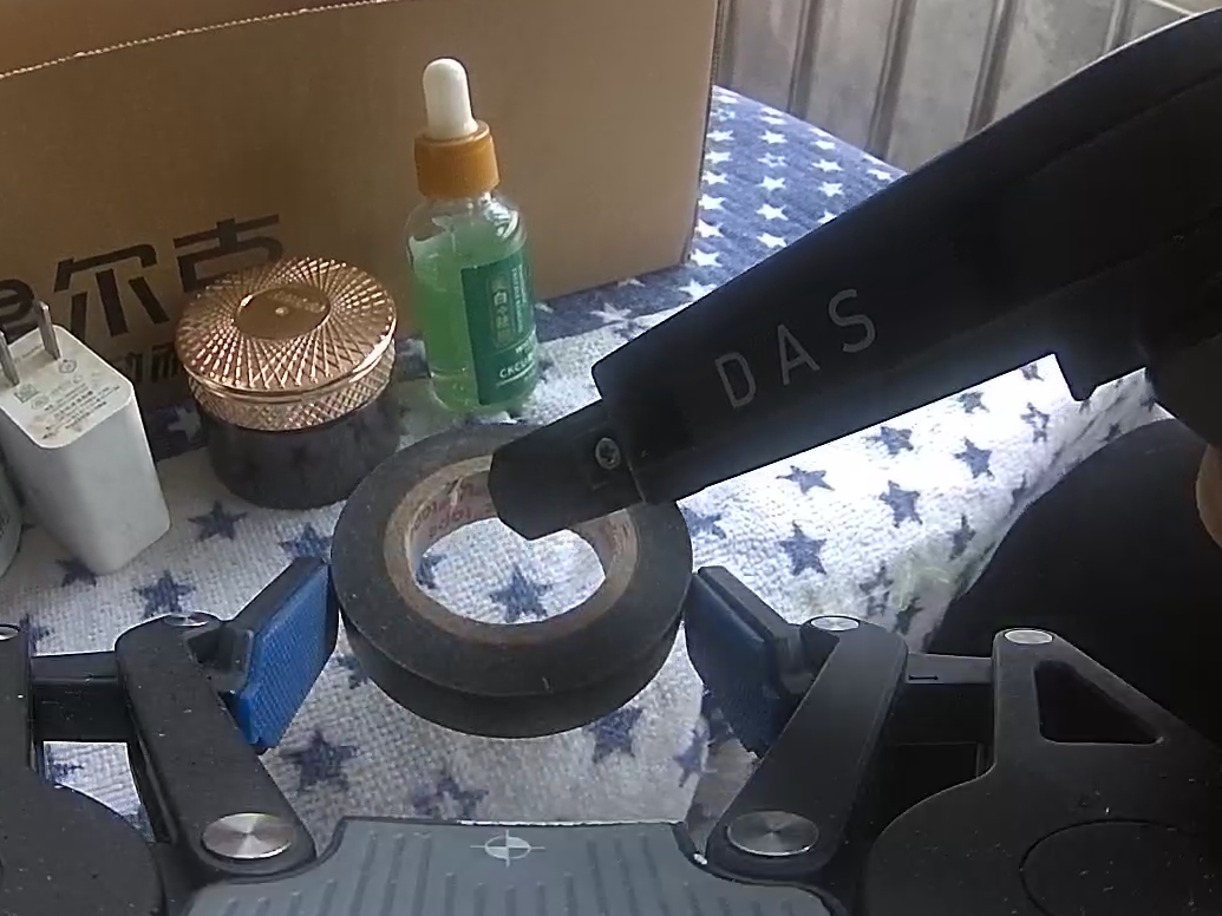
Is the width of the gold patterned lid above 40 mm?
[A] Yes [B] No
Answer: A
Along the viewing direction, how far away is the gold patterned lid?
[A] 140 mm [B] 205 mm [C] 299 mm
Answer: B
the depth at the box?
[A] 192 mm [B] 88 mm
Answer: A
